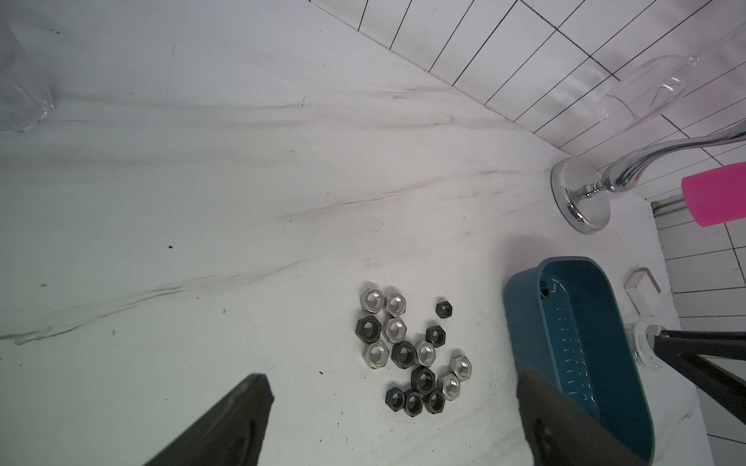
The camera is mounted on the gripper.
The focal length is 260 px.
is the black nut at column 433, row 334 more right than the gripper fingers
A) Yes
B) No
A
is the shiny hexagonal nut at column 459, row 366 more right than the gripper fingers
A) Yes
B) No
A
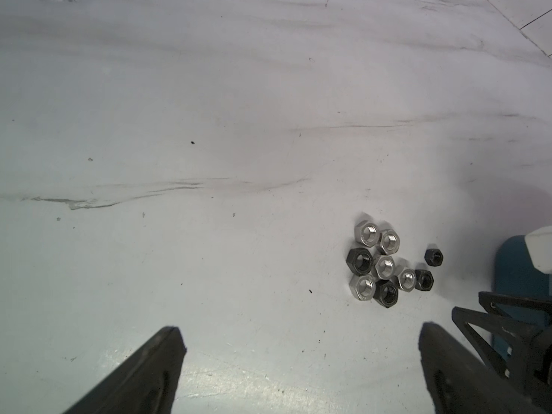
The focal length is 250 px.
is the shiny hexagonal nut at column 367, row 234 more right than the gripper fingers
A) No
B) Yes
B
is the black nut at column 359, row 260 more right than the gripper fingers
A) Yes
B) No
A
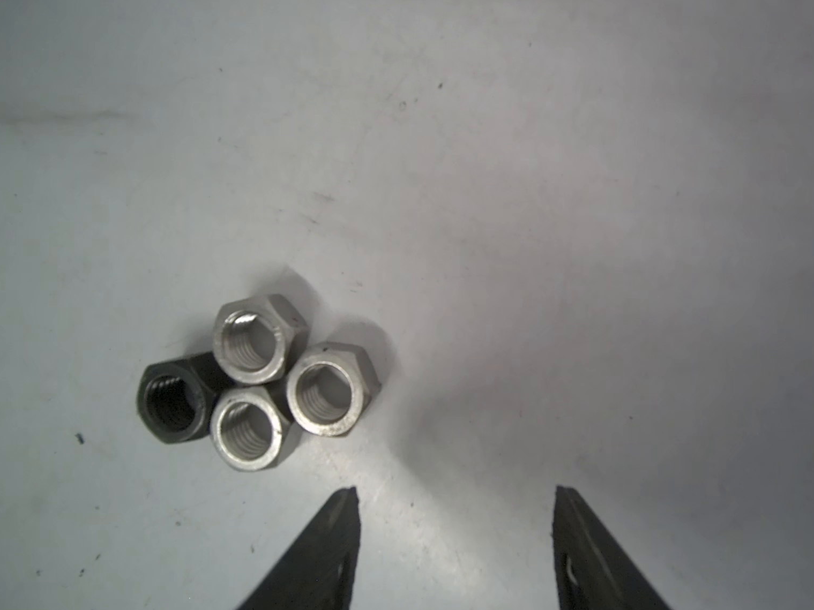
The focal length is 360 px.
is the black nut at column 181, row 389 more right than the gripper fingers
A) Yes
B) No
B
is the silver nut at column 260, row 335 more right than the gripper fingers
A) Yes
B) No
B
